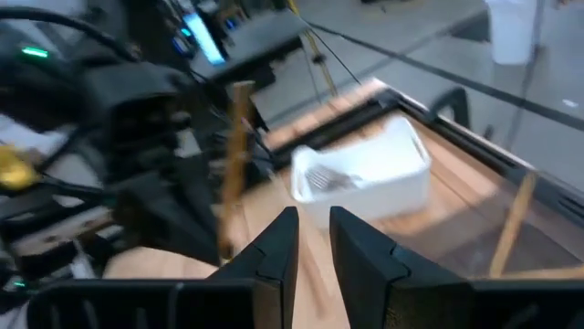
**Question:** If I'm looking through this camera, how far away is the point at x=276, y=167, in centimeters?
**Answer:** Around 63.6 centimeters.

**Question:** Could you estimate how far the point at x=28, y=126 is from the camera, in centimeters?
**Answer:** Somewhere near 20.8 centimeters.

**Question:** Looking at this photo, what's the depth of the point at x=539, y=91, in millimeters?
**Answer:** Depth: 1655 millimeters.

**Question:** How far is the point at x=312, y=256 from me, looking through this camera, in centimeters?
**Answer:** It's roughly 44.7 centimeters from the lens.

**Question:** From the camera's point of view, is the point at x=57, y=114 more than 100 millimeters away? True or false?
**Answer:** True

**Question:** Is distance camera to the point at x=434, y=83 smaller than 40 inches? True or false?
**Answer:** False

